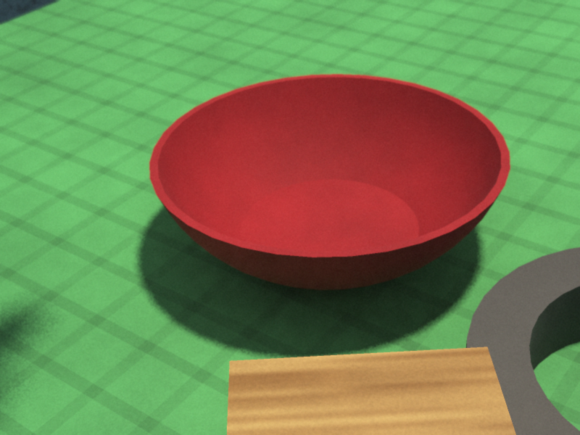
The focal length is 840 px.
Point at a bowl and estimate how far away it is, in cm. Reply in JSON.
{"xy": [330, 177], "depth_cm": 34.5}
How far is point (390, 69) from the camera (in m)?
0.439
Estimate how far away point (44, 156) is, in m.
0.379
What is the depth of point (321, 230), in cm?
31.6
